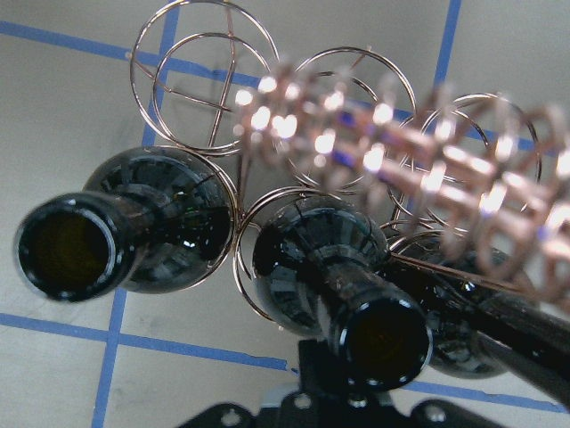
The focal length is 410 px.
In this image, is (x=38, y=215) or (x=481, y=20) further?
(x=481, y=20)

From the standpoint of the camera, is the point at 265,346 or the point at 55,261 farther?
the point at 265,346

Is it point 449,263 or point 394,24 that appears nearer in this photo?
point 449,263

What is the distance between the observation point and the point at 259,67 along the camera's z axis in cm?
34.8

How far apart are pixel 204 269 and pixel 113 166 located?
6.3 centimetres

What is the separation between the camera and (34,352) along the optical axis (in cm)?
35.1

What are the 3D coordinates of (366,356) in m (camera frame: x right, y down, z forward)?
(0.026, 0.049, 0.140)

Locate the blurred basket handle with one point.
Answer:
[374,144]

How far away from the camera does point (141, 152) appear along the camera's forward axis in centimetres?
19.4

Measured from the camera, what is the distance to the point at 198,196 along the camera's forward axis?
0.19m

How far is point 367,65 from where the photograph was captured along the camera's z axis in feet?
1.16

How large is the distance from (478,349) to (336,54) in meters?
0.26

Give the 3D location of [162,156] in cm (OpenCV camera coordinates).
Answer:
(-6.0, -2.6, 19.4)

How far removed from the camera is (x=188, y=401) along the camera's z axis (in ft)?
1.20

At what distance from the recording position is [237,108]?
350 mm

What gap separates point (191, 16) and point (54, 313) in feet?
0.91

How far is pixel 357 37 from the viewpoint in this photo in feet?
1.15

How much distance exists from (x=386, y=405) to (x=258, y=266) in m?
0.11
